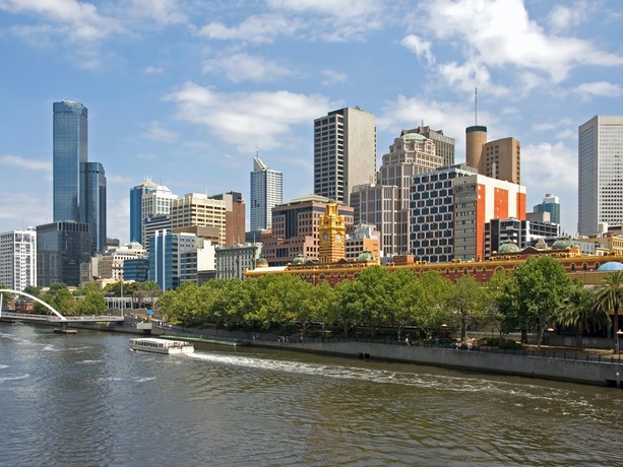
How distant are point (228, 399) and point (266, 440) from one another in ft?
61.0

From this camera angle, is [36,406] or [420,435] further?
[36,406]

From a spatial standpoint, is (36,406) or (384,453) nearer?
(384,453)

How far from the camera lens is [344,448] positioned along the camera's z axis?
2225 inches

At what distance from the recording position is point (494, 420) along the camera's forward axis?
65.3 meters

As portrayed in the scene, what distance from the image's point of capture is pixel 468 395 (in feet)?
254

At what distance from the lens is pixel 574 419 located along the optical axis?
65640mm

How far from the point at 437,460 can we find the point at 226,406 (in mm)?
27010

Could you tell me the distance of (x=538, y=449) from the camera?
5631cm

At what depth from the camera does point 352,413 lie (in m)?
68.9

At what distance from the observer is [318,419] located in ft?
218

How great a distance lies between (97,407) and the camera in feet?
240

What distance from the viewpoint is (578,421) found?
64828 mm

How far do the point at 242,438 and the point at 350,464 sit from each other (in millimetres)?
11567

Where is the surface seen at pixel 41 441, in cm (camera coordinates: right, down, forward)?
(-2296, 1765, 5898)

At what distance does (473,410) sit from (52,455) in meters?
39.3

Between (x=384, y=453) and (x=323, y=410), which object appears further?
(x=323, y=410)

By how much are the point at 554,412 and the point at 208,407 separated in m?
34.7

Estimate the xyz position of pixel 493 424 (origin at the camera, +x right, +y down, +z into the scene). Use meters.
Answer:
(16.64, 17.51, 63.83)

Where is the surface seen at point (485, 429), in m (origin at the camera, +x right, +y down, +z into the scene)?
(15.42, 17.45, 61.94)

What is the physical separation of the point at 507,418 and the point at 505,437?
669 centimetres
